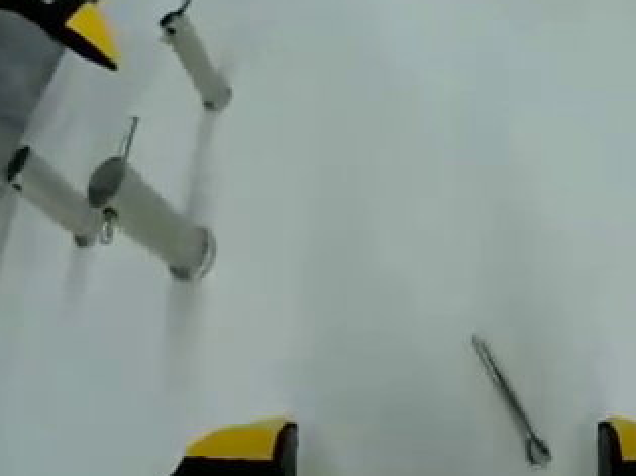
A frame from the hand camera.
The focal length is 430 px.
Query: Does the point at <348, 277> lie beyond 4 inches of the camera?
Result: yes
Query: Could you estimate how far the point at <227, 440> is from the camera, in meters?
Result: Looks like 0.101 meters.
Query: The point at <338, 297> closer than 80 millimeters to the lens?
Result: no
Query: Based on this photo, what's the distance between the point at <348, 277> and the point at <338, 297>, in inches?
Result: Best guess: 0.4 inches.
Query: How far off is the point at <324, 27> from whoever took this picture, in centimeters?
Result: It's 24.2 centimeters away.
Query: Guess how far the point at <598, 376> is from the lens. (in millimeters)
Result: I'd estimate 122 millimeters.
